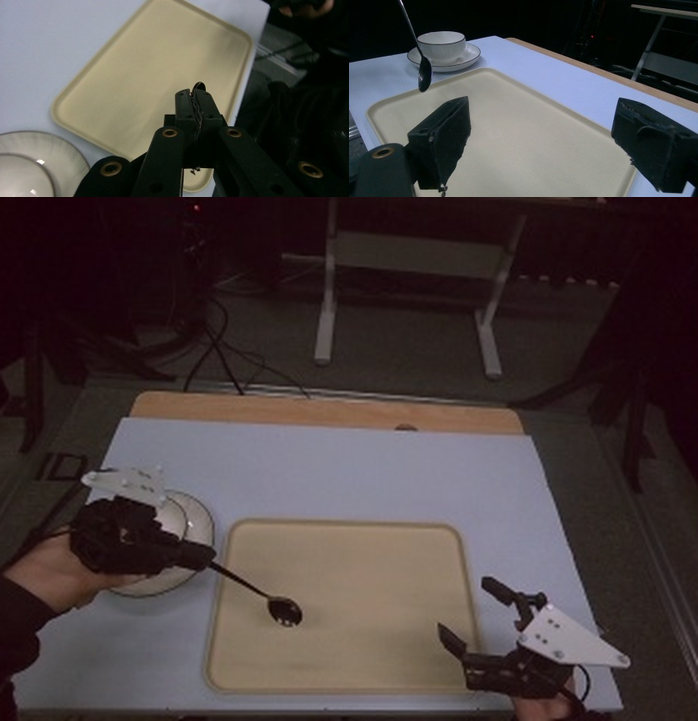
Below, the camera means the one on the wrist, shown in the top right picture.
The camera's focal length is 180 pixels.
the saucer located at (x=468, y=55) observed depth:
49.1 centimeters
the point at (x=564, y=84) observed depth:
43.6 centimeters
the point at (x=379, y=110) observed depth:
30.4 centimeters
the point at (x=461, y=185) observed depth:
21.1 centimeters
